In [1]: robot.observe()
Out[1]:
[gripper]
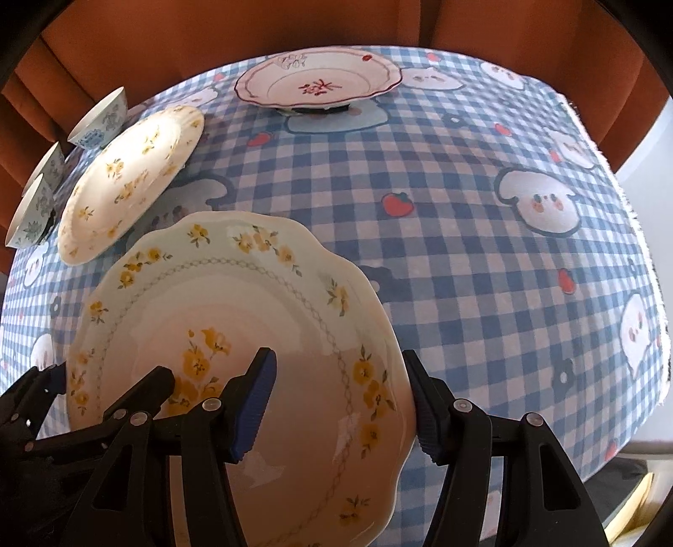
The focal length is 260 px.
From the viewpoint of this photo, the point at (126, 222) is fourteen centimetres away.
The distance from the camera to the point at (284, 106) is seventeen centimetres.
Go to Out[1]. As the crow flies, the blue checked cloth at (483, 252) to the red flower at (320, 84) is twenty-five centimetres.
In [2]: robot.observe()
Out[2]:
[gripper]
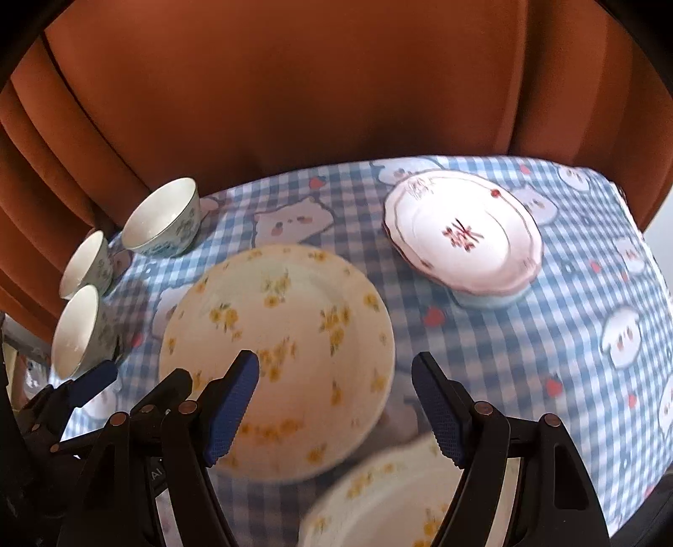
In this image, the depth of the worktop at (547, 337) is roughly nineteen centimetres.
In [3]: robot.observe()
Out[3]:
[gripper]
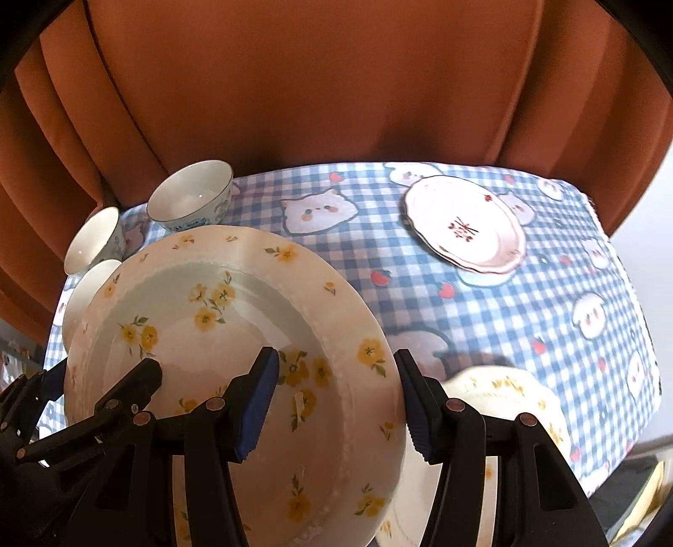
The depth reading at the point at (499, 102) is twenty-seven centimetres.
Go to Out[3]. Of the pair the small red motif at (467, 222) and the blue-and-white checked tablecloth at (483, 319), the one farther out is the small red motif.
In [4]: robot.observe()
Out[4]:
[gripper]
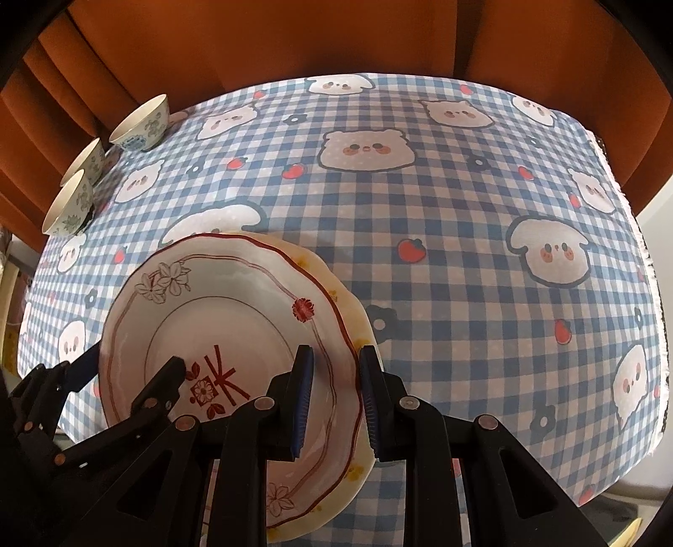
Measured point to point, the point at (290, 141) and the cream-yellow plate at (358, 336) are twenty-five centimetres apart.
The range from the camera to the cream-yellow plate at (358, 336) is eleven centimetres.
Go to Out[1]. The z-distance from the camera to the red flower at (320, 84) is twenty-three centimetres.
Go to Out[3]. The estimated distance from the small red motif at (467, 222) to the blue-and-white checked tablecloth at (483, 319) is fourteen centimetres.
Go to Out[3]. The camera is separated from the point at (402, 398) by ten centimetres.
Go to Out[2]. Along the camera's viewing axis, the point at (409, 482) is fourteen centimetres out.
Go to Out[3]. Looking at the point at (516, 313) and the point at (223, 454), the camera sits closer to the point at (223, 454).
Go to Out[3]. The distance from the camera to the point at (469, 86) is twenty-six centimetres.
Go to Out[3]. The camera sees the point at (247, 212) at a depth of thirty-four centimetres.
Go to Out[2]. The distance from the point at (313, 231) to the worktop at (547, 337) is twenty-eight centimetres.
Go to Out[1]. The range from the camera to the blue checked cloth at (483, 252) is sixteen centimetres.
